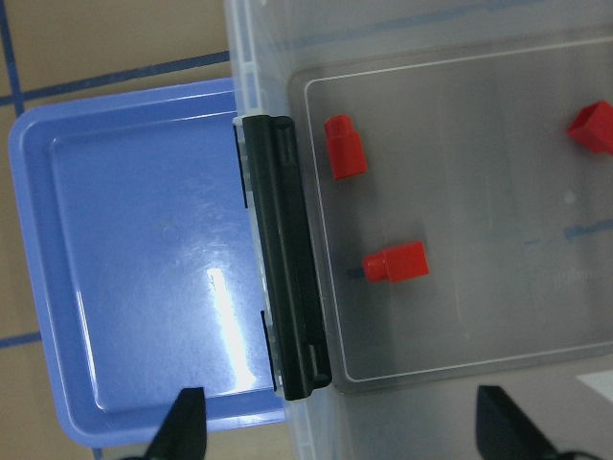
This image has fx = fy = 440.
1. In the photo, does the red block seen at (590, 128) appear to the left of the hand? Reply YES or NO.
NO
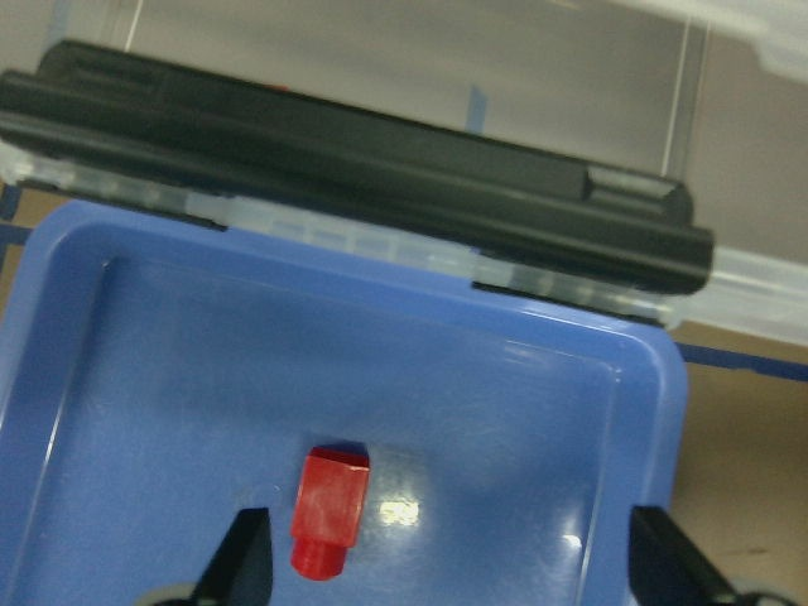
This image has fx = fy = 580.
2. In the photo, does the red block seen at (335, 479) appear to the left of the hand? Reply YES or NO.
YES
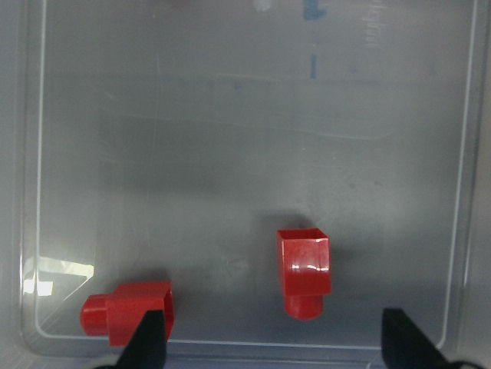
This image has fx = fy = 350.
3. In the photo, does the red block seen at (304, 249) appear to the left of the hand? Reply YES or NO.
NO
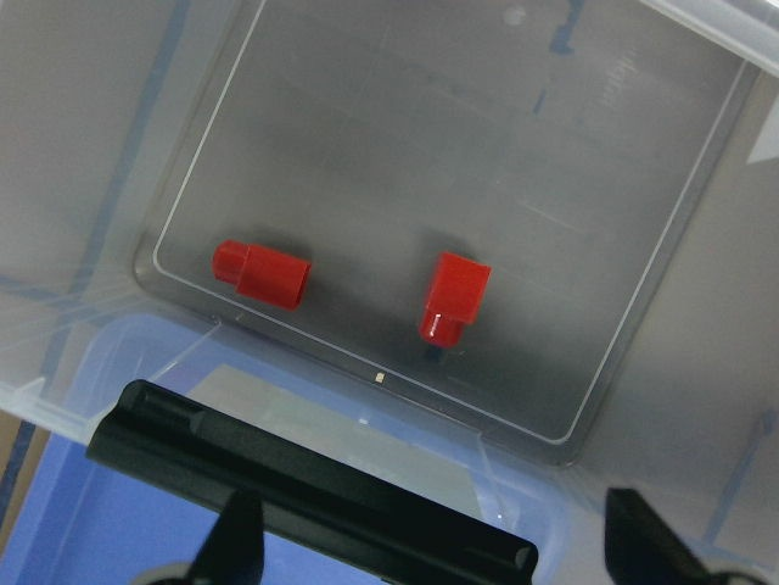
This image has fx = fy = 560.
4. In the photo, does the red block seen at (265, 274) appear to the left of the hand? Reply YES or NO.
YES
